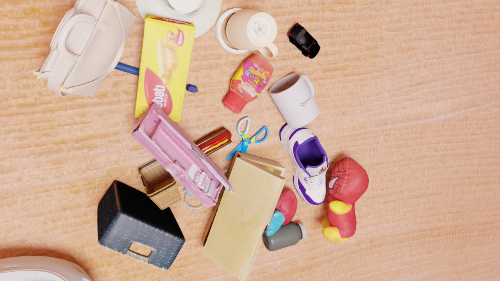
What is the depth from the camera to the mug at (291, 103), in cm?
84.1
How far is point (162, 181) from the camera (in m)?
0.73
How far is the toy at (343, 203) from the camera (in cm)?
92.9
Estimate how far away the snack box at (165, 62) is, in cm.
70.9
